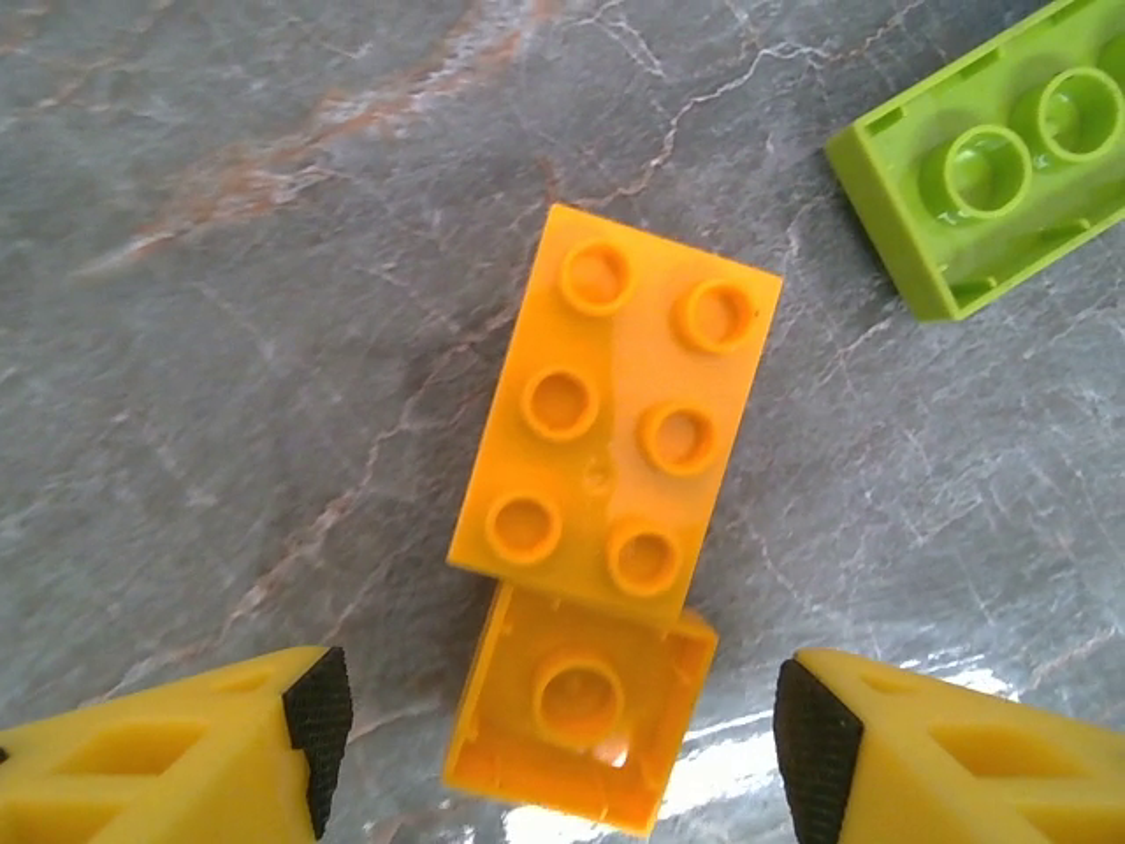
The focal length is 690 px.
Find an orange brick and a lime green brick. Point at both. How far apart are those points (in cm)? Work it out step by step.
Orange brick: at (638, 341), depth ≈ 8.8 cm
Lime green brick: at (987, 171), depth ≈ 10.1 cm
Difference across the image ≈ 6.0 cm
Depth difference = 10.1 - 8.8 = 1.3 cm
Straight-line distance = √(difference across the image² + depth difference²) = √(6.0² + 1.3²) = 6.1 cm
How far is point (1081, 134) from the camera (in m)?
0.102
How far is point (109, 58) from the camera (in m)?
0.098
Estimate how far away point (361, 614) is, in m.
0.107
